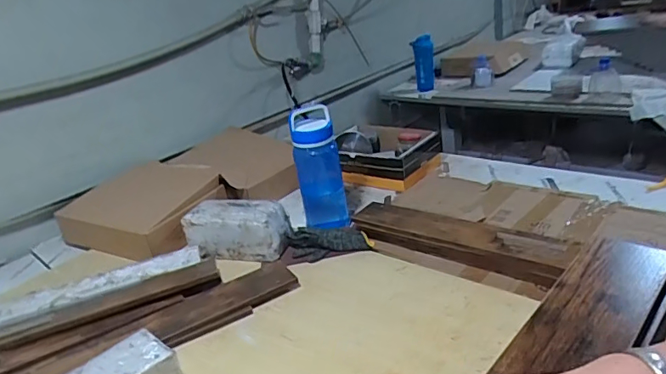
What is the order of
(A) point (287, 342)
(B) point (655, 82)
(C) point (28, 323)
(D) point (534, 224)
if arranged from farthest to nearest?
(B) point (655, 82) > (D) point (534, 224) > (C) point (28, 323) > (A) point (287, 342)

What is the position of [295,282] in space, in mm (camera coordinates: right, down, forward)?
(-71, 180, 921)

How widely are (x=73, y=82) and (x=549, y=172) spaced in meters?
1.30

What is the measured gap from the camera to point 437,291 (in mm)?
836

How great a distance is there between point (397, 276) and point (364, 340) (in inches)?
6.94

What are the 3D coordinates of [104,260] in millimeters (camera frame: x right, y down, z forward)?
(-539, 174, 1157)

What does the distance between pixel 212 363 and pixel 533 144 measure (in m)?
1.83

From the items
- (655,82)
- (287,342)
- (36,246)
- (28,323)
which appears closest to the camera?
(287,342)

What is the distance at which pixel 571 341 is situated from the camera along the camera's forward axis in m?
0.44

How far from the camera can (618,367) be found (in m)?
0.33

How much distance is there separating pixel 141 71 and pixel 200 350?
0.97 m

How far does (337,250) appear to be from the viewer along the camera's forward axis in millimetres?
1011

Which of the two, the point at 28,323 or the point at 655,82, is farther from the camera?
the point at 655,82

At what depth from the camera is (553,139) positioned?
223.8cm

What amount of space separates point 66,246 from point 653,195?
1407 mm

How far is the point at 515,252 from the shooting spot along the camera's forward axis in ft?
2.81

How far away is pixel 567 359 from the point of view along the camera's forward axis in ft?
1.39

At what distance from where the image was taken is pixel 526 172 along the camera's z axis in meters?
1.25

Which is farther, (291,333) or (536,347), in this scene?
(291,333)

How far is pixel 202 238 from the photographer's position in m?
1.05

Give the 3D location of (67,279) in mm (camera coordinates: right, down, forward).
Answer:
(-569, 197, 1049)

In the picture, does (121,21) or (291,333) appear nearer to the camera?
(291,333)

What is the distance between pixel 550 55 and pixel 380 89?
0.76 meters
